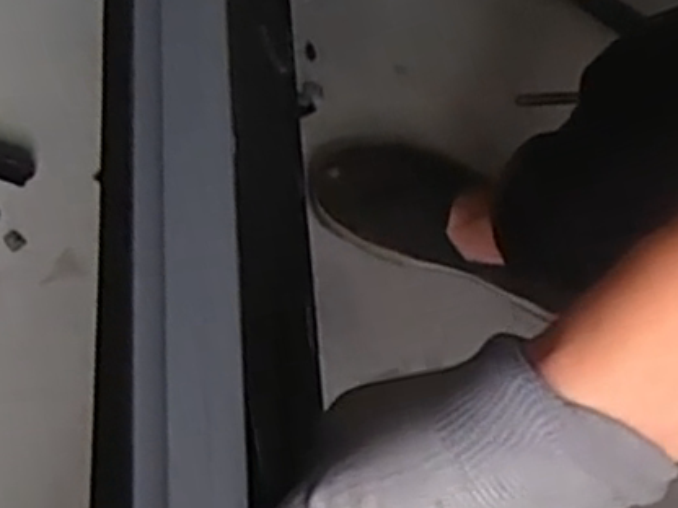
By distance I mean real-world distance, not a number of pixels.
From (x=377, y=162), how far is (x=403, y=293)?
0.142 m

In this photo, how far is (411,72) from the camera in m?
0.976

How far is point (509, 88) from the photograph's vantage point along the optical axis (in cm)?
96.3

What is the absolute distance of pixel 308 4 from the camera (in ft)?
3.301

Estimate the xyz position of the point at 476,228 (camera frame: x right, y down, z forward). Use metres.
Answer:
(0.104, -0.019, 0.807)

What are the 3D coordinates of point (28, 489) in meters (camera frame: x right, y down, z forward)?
(-0.238, 0.180, 0.800)

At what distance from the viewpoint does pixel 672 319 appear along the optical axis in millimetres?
293

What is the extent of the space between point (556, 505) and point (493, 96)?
69.3 cm

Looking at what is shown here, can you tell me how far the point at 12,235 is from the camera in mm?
894

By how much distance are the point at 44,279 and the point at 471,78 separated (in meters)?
0.420

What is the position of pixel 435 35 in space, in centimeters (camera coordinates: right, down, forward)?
(9.0, -20.6, 99.3)

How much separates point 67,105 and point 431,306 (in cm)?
37.6

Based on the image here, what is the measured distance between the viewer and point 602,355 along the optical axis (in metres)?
0.294

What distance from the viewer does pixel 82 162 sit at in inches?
36.27

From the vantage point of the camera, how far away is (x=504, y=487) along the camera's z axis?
0.973 feet

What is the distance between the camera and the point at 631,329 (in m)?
0.294
